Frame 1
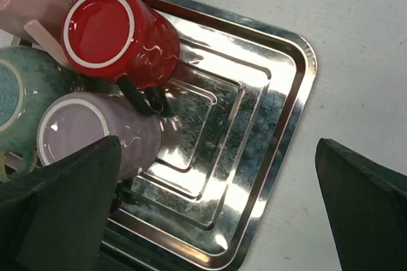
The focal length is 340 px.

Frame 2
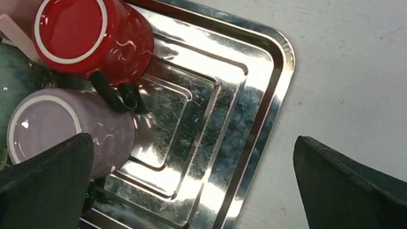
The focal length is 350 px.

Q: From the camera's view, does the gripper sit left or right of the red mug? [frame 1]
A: Right.
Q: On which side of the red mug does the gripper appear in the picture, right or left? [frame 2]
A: Right.
